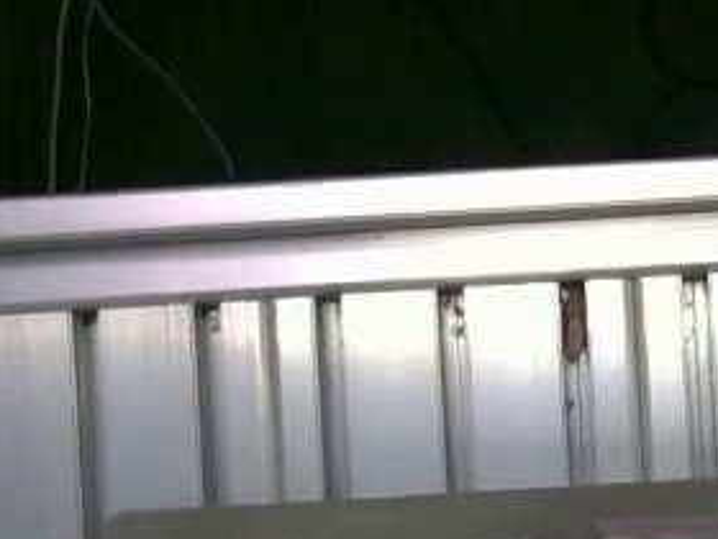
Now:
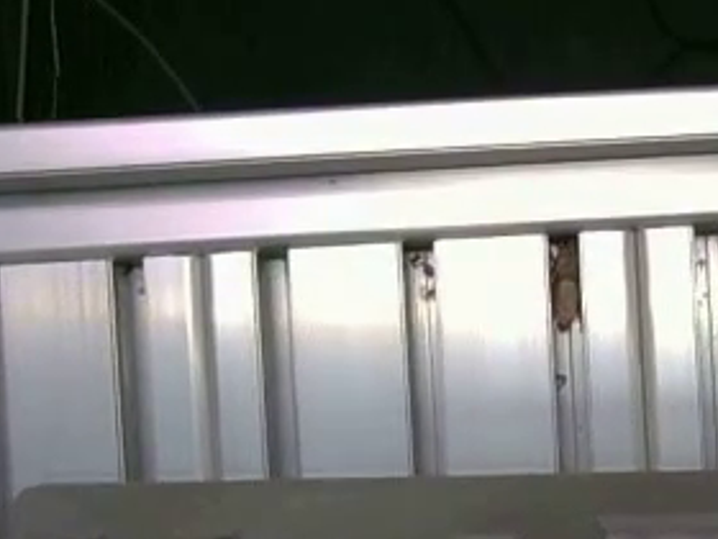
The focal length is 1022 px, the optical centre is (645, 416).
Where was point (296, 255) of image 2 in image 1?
[347, 300]
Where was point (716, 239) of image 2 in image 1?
[701, 285]
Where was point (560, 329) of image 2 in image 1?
[569, 361]
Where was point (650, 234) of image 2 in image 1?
[645, 282]
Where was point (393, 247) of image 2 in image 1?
[429, 293]
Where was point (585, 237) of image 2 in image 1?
[591, 284]
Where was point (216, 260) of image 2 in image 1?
[280, 304]
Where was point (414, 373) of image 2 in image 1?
[446, 402]
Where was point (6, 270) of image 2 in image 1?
[104, 313]
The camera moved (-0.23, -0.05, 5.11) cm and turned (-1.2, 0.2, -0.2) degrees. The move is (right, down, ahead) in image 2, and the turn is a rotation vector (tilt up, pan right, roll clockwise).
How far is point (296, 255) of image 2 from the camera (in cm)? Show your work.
In image 1: (347, 300)
Lens distortion: small
Corrected for the turn = (347, 300) rotated by (1.2, -0.2, 0.2) degrees = (343, 277)
Parallax in x = 343 - 296 = 47 px
Pixels from centre = 343 - 645 = -302 px
Depth = (focal length × move right - pixels from centre × move ahead) / parallax = (1022 × (-0.23) - (-302) × 5.11) / 47 = (-235.06 - (-1543.22)) / 47 = 1308.16 / 47 = 27.8 cm
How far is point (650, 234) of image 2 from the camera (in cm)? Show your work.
In image 1: (645, 282)
Lens distortion: small
Corrected for the turn = (645, 282) rotated by (1.2, -0.2, 0.2) degrees = (642, 260)
Parallax in y = 260 - 234 = 26 px
Pixels from centre = 260 - 416 = -156 px
Depth = (focal length × move down - pixels from centre × move ahead) / parallax = (1022 × (-0.05) - (-156) × 5.11) / 26 = (-51.1 - (-797.16)) / 26 = 746.06 / 26 = 28.7 cm
